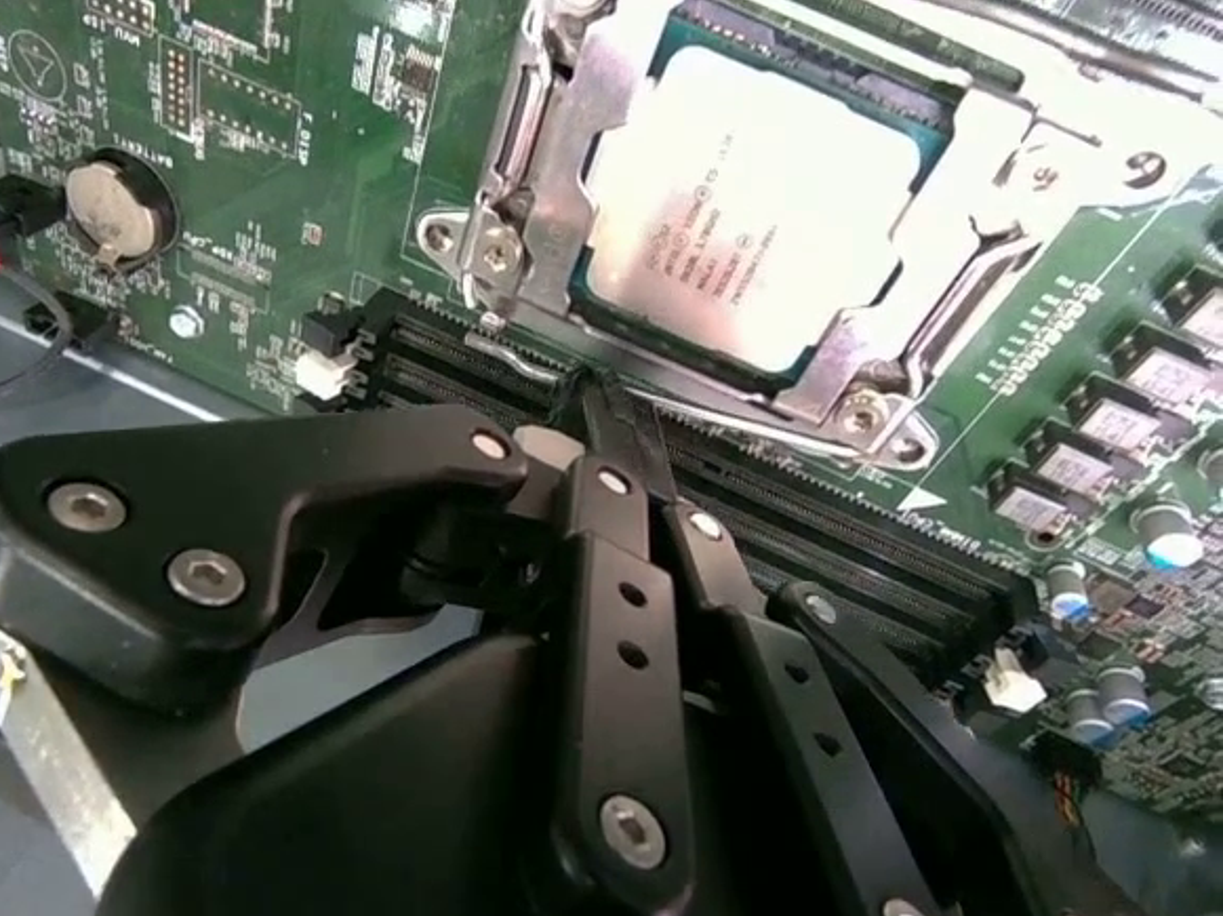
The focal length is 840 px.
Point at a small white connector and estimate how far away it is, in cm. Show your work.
Pixel: (1009, 689)
Edge pixels: (992, 664), (1030, 709)
Apparent span = √((1030 − 992)² + (709 − 664)²) = 59 px
Physical span ≈ 1.1 cm
Depth = focal length × physical span ÷ apparent span = 840 × 1.1 ÷ 59 = 15.7 cm
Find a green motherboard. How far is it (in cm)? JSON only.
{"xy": [308, 112], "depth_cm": 14.8}
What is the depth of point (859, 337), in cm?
13.7
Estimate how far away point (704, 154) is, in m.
0.124
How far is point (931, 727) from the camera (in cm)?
10.4
